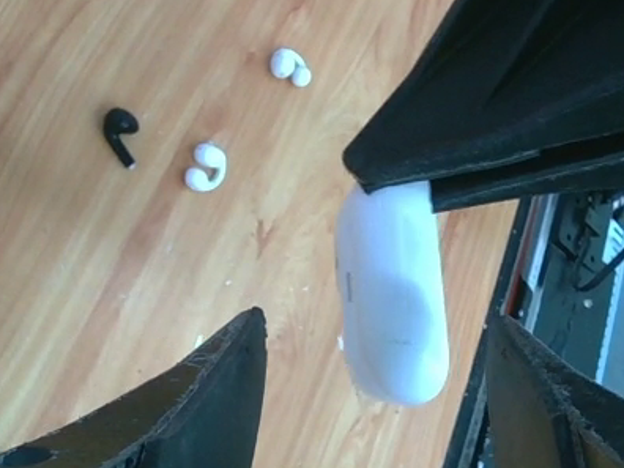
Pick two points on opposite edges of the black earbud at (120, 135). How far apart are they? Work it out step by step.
Physical size: about 2.7 cm
Endpoints: (120, 109), (120, 161)
Size in pixels = 161 - 109 = 52 px
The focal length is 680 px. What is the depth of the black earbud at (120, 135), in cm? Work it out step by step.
Depth = focal length * physical size / size in pixels = 680 * 2.7 / 52 = 35.3 cm
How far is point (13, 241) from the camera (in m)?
0.326
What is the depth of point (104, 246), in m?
0.354
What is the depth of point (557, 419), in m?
0.090
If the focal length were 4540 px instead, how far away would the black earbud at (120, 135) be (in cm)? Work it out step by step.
Depth = focal length * physical size / size in pixels = 4540 * 2.7 / 52 = 235.7 cm
